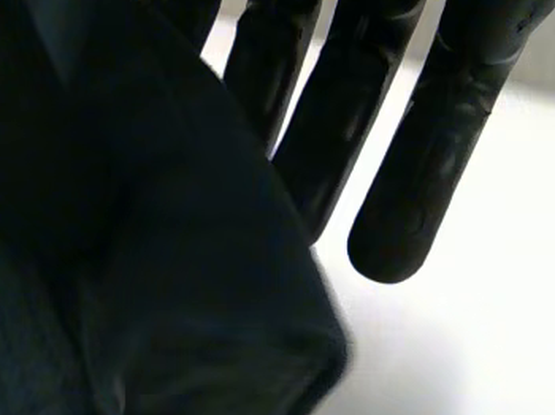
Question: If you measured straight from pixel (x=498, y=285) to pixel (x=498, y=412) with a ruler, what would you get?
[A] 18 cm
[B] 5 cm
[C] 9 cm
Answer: C

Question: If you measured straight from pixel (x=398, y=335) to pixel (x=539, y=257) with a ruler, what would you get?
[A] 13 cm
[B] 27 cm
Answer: A

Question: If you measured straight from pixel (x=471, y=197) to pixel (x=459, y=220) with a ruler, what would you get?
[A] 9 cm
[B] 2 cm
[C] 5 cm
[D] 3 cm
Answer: D

